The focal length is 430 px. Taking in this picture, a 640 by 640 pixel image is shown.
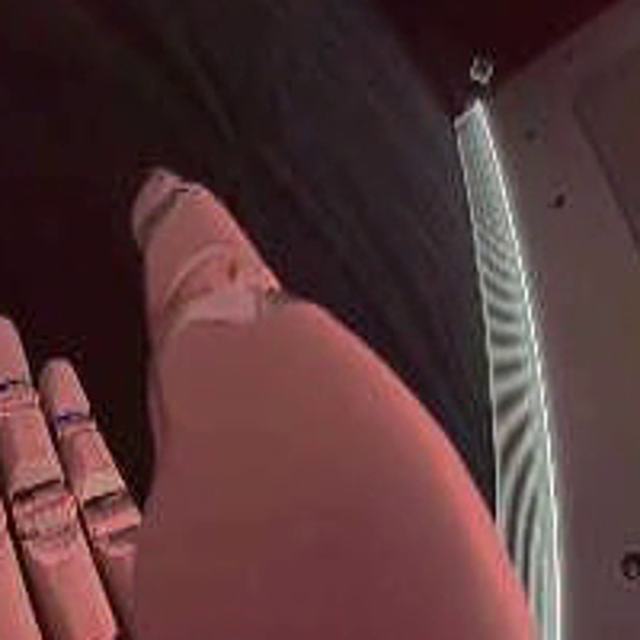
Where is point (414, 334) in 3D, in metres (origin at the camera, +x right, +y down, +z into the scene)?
(0.283, 0.030, 1.308)

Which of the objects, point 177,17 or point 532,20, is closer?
point 177,17

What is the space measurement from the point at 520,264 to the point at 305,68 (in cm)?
127.7

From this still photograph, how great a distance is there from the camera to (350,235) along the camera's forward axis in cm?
117.4

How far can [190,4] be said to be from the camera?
94.6 centimetres

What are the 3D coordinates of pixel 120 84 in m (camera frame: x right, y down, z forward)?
(-0.329, -0.344, 0.673)

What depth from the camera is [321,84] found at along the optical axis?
135.4cm

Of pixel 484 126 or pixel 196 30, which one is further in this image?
pixel 484 126

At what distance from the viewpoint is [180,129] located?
768 mm

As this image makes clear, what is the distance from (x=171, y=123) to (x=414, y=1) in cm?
234.7

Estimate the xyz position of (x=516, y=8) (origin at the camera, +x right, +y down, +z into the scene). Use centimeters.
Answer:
(134.5, -161.6, 254.0)

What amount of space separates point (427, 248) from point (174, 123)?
3.559 feet

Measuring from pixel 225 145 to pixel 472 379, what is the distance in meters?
1.158

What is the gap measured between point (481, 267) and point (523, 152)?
2.390 feet

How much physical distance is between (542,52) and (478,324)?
1800mm

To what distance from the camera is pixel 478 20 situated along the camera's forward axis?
8.424 ft

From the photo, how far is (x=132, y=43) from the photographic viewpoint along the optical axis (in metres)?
0.740

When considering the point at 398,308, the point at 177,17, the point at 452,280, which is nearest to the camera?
the point at 177,17

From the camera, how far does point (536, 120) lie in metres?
2.378

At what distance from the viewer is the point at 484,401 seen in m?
1.666

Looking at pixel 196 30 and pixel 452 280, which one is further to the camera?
pixel 452 280

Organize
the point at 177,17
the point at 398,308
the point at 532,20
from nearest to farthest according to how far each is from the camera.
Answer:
1. the point at 177,17
2. the point at 398,308
3. the point at 532,20

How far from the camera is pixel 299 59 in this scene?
4.227 ft
